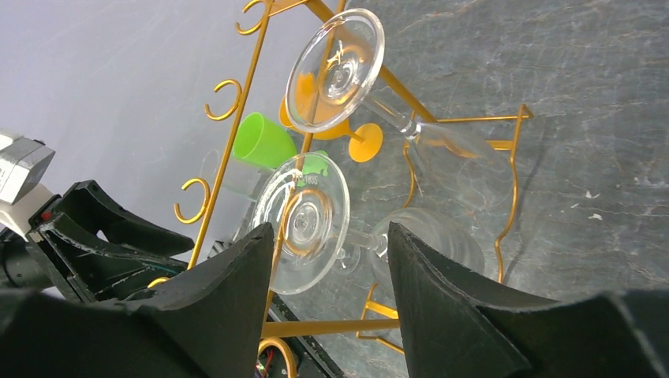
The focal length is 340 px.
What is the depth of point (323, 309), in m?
0.57
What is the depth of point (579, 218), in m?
0.37
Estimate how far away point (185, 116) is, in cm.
71.0
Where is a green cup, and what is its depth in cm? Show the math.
Position in the image: (263, 146)
Edges: (258, 165), (274, 122)
Size in the image = sqrt((274 - 258)^2 + (165 - 122)^2) = 46 px
True size: about 7.6 cm
Distance from the camera = focal length * true size / size in the image = 340 * 7.6 / 46 = 56.2 cm
